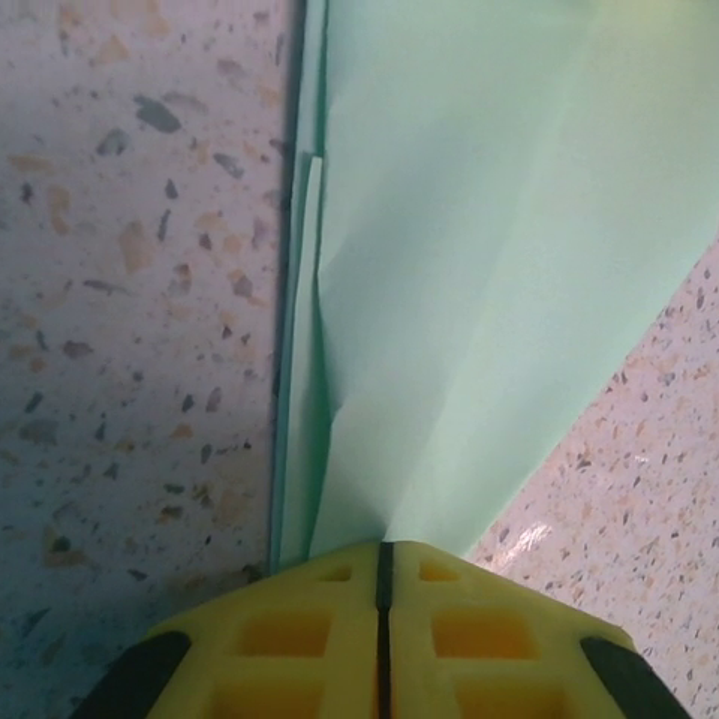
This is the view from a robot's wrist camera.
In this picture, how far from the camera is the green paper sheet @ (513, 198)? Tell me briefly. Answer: The camera is 4 inches from the green paper sheet.
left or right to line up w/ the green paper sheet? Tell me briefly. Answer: Right, judging by the image.
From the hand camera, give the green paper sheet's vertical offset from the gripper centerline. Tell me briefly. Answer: Around 2 inches up, I think.
